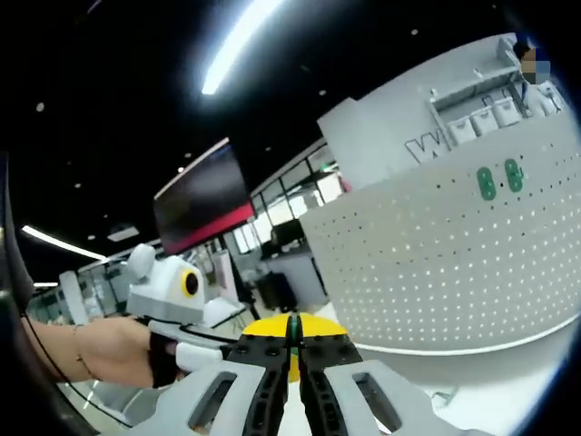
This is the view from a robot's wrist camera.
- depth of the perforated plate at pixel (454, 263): 21 cm
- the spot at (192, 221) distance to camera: 75 cm
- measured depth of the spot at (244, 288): 90 cm
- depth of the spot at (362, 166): 265 cm
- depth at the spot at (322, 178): 400 cm
